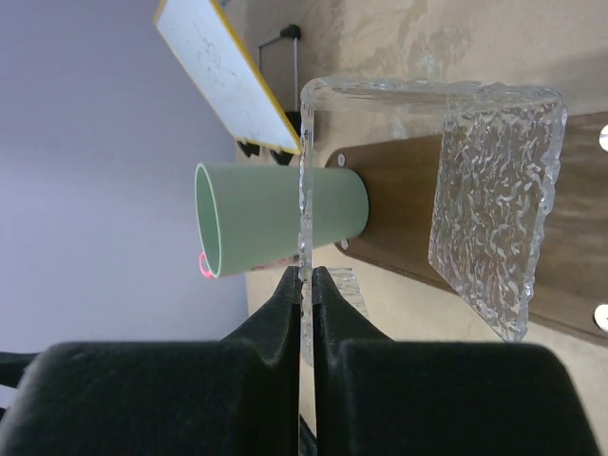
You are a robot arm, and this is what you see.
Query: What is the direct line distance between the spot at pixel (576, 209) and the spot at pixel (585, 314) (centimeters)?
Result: 4.8 cm
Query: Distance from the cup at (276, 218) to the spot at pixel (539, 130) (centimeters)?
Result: 18.7 cm
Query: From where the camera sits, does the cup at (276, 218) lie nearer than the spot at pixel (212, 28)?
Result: yes
